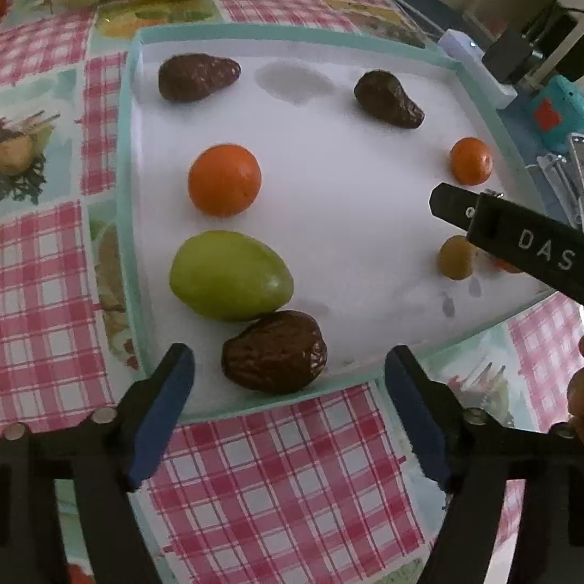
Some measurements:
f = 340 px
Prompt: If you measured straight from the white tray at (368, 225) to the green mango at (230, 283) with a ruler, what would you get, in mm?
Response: My estimate is 99 millimetres.

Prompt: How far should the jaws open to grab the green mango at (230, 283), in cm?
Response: Probably around 4.9 centimetres.

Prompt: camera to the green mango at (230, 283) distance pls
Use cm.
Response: Roughly 12.8 centimetres.

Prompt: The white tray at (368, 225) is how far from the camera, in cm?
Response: 19.2 centimetres or so.

